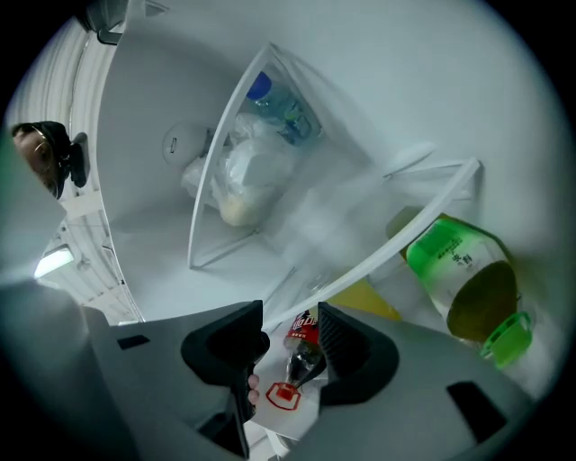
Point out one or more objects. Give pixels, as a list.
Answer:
- green-capped bottle [463,289]

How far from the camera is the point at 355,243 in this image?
359 mm

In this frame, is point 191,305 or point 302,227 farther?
point 302,227

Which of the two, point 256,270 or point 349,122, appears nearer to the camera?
point 349,122

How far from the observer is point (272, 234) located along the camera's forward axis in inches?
19.09

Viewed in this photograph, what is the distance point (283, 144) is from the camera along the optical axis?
0.250 m

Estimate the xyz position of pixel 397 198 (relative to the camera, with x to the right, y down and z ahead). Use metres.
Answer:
(0.269, -0.083, 0.275)

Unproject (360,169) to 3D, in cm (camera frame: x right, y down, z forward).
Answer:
(18.3, -15.7, 29.9)

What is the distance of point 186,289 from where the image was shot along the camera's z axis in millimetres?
257

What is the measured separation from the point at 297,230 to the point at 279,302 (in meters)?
0.229

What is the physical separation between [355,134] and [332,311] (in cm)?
26.8

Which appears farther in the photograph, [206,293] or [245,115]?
[206,293]

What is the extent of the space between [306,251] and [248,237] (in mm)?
204

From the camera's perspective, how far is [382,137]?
0.136m

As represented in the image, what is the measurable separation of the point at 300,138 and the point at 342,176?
0.144 m

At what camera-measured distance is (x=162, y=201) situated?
0.282 metres

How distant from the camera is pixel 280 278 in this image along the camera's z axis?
1.428ft

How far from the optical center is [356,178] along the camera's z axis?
1.019 ft
